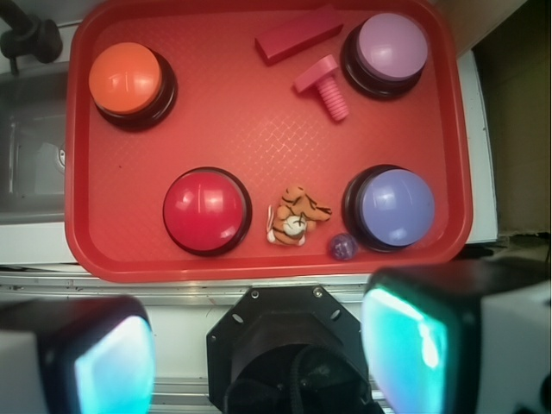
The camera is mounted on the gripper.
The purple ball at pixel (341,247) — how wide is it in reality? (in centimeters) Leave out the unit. 2.5
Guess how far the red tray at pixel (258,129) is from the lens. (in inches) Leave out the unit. 11.1
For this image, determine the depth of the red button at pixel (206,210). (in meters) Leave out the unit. 0.245
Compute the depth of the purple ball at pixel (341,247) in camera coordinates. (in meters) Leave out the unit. 0.263
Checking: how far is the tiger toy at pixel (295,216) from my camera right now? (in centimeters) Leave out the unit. 25.5
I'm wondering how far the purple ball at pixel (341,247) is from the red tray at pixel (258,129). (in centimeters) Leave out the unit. 14.0
